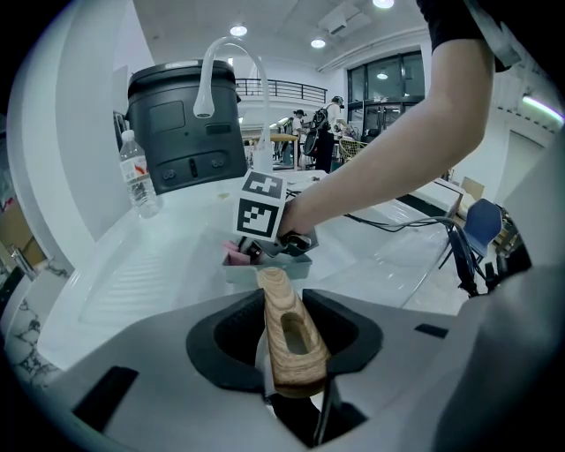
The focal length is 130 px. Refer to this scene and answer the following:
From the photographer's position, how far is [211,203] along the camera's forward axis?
0.340 metres

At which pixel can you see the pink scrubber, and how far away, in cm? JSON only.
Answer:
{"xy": [235, 256], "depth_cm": 24.4}

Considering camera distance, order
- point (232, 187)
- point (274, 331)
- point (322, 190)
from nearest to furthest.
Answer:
point (274, 331)
point (322, 190)
point (232, 187)

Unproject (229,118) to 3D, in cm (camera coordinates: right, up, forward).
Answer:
(-26.6, 51.9, 51.7)

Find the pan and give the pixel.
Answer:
[267, 273]

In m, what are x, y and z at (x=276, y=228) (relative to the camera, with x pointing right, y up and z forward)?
(-0.011, -0.004, 0.187)

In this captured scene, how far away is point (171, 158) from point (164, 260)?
1.692 ft

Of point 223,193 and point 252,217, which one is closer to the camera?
point 252,217

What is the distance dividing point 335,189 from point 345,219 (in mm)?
206

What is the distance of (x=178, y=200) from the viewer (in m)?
0.337

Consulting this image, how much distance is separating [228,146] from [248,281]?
641mm

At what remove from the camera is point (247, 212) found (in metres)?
0.175

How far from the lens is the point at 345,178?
15.4 cm

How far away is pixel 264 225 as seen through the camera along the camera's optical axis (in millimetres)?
185

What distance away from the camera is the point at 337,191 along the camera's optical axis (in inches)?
6.41

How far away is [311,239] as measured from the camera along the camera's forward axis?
0.248 metres

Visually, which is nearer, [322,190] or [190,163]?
[322,190]

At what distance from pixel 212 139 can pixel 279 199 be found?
0.600 metres

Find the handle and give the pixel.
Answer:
(288, 331)

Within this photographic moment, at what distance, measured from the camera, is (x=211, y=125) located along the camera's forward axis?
478mm
